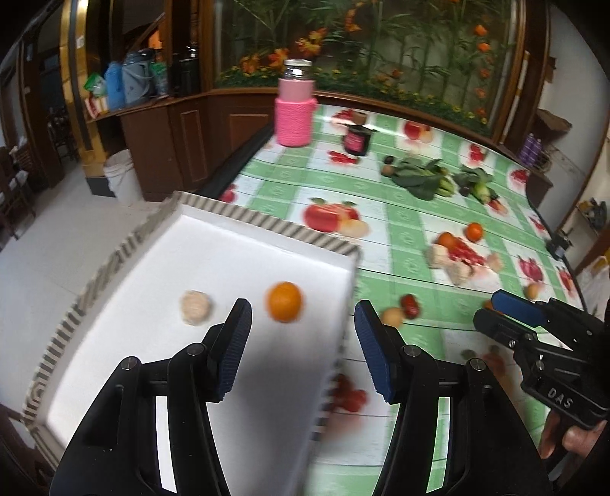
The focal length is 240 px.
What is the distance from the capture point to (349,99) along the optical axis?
1016 mm

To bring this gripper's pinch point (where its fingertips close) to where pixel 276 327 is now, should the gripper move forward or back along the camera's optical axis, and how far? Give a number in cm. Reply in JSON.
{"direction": "forward", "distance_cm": 6.6}

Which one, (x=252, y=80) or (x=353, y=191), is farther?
(x=252, y=80)

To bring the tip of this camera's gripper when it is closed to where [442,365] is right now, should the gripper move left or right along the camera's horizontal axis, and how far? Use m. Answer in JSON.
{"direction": "right", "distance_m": 0.053}

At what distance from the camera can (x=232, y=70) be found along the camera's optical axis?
3.335 ft

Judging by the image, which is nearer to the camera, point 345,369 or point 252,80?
point 345,369

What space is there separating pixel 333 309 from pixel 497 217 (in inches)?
17.41

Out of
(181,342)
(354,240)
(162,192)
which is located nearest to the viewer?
(181,342)

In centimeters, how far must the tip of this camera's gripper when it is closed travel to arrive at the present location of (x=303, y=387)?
8.0

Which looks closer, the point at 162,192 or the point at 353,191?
the point at 353,191

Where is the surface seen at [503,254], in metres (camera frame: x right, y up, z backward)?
(0.350, -0.008, -0.298)

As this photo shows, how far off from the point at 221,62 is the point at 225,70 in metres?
0.060

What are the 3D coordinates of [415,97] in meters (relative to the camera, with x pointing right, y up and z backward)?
(0.638, 0.852, -1.008)

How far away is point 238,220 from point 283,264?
2.83 inches

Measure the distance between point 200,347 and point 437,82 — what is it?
5.127 ft

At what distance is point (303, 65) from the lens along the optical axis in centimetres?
33.8

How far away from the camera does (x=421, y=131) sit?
0.507 metres

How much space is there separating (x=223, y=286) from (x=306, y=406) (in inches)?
5.22

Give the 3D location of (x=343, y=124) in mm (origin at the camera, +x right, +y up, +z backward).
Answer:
(106, 325, -543)

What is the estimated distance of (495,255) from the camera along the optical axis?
0.873 feet

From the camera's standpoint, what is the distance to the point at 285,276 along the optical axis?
9.23 inches

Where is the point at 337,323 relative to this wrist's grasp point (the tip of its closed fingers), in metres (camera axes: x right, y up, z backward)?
(0.032, -0.033, -0.076)

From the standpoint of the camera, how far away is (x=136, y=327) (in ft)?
0.553

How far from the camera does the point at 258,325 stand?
7.68 inches

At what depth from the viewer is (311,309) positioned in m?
0.213

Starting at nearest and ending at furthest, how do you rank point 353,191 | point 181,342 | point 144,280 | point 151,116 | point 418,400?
point 418,400, point 181,342, point 144,280, point 353,191, point 151,116

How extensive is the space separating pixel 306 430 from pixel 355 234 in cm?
23.0
